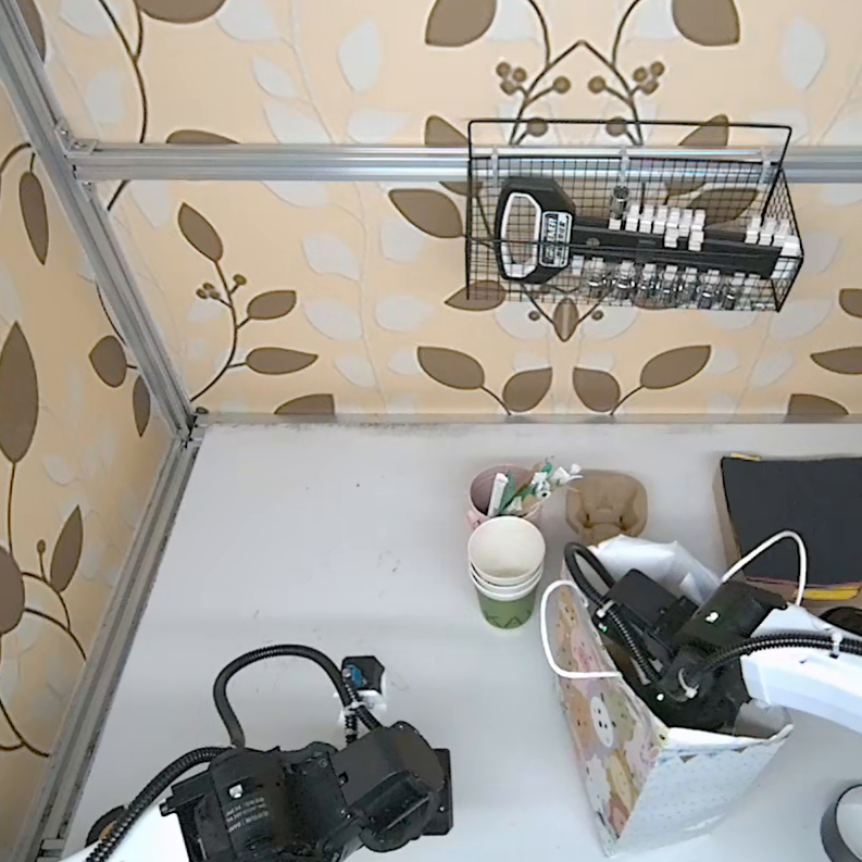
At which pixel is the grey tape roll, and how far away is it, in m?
(835, 851), 0.808 m
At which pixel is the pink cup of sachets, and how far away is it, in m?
(495, 489), 0.900 m
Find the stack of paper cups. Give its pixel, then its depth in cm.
(504, 559), 96.7 cm
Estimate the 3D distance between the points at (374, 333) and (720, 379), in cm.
51.7
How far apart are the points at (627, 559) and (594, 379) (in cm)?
48.3
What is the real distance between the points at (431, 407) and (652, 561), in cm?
56.8
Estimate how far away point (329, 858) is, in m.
0.549
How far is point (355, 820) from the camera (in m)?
0.545
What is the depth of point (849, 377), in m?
1.195
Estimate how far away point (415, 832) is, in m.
0.557
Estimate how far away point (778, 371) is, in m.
1.196
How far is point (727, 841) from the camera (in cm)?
84.9
